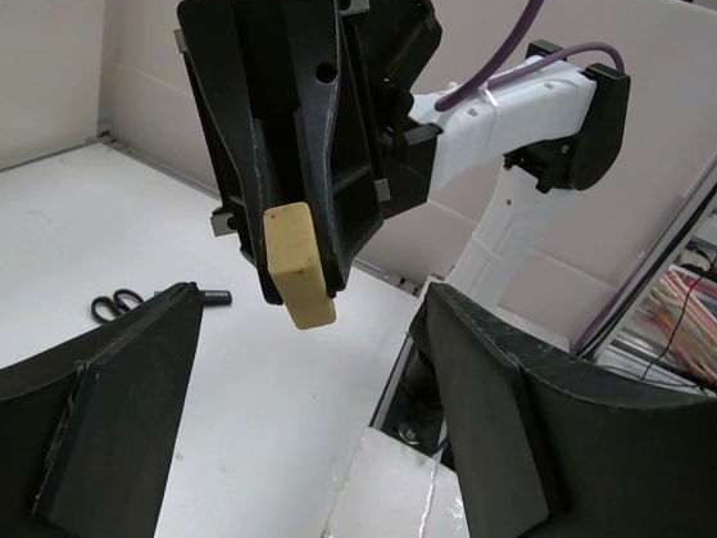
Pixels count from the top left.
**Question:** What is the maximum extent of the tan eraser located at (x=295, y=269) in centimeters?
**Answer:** ~3.7 centimeters

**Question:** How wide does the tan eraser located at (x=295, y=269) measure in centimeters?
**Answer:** ~1.3 centimeters

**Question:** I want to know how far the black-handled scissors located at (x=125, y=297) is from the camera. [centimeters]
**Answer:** ~65.6 centimeters

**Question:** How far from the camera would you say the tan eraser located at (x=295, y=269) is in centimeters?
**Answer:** ~12.8 centimeters

